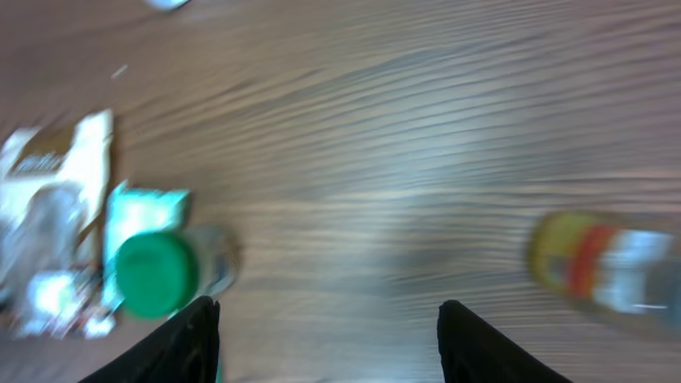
### Estimate the distance from the fingertips to the bottle seen at column 176, row 267. [centimeters]
20 cm

